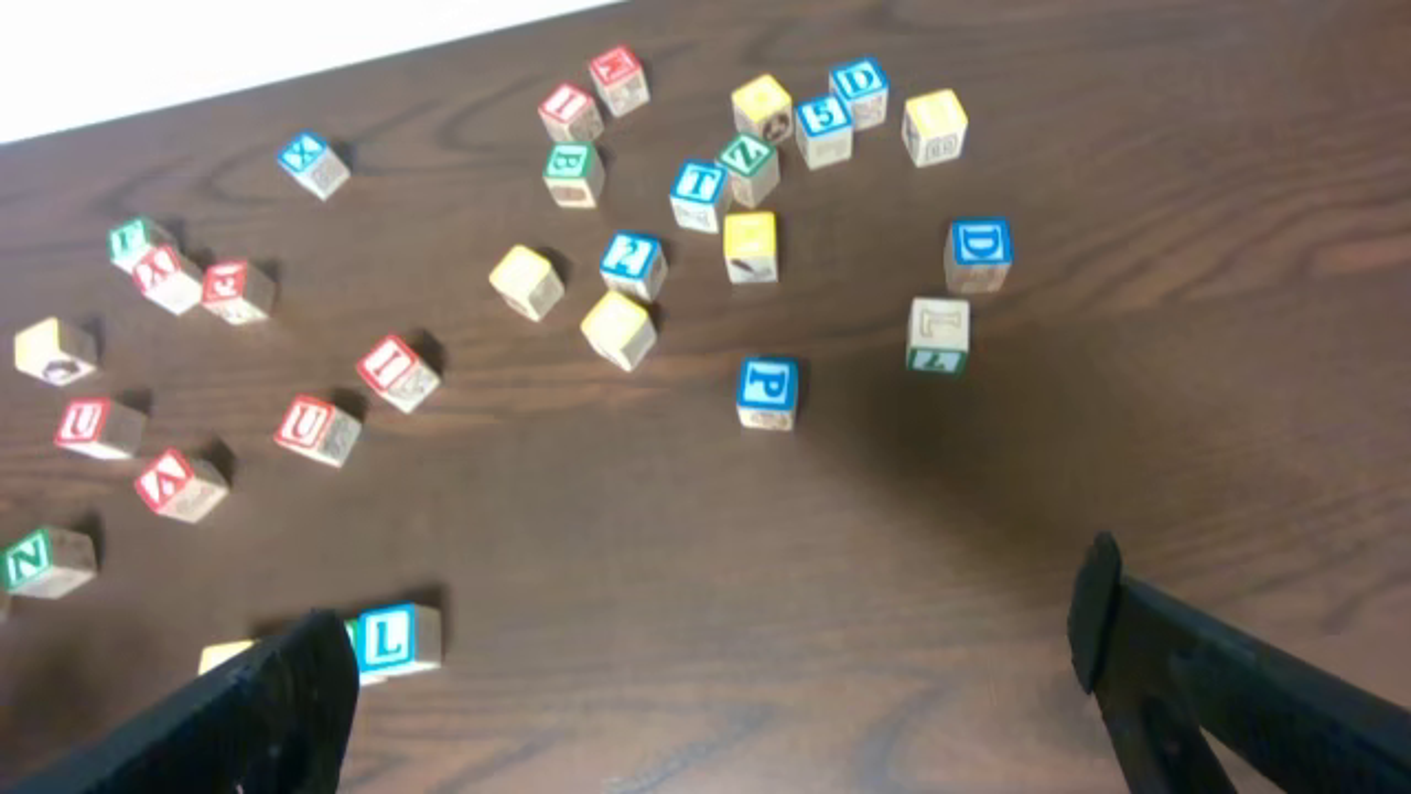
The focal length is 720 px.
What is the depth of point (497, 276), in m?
0.44
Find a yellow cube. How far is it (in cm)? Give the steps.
Pixel: (620, 329)
Opposite edges: (591, 309), (647, 349)
Apparent span = √((647 − 591)² + (349 − 309)²) = 69 px
Real span ≈ 4.0 cm
Distance from the camera = focal length × real span / apparent span = 720 × 4.0 / 69 = 41.7 cm
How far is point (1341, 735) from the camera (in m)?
0.06
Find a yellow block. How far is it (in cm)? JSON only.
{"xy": [746, 223], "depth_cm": 43.0}
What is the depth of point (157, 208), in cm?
55.9
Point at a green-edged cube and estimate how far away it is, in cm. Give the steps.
Pixel: (938, 331)
Opposite edges: (936, 370), (941, 300)
Apparent span = √((941 − 936)² + (370 − 300)²) = 70 px
Real span ≈ 3.9 cm
Distance from the camera = focal length × real span / apparent span = 720 × 3.9 / 70 = 40.1 cm
